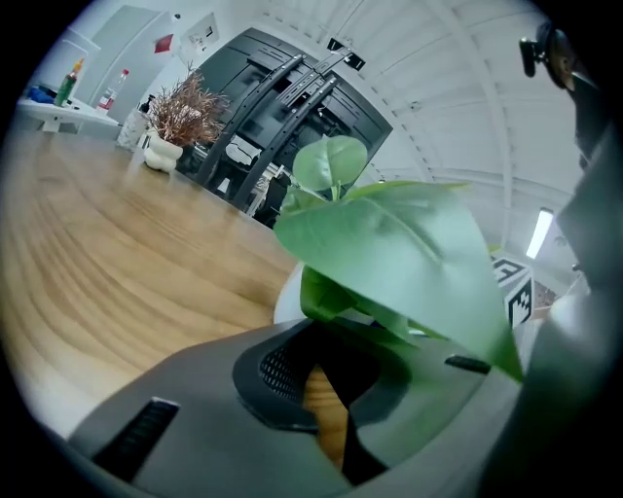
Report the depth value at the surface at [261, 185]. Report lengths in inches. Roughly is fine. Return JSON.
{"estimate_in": 86}

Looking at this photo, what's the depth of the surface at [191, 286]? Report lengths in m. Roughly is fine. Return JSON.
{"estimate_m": 0.12}

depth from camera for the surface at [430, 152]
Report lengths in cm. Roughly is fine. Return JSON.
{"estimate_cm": 188}

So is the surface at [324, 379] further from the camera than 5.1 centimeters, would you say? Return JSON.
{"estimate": true}

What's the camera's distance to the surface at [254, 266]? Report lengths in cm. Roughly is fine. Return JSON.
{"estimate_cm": 24}

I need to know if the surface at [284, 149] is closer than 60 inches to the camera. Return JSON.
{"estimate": true}

